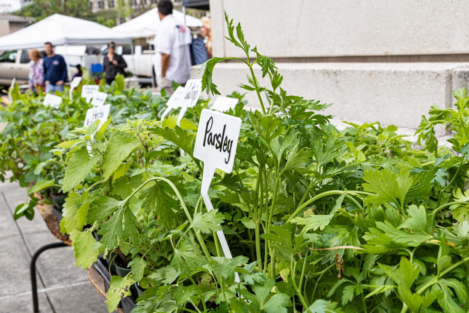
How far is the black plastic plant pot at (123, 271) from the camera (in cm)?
121.1
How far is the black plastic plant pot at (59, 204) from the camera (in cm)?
199.9
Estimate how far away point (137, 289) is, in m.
1.147
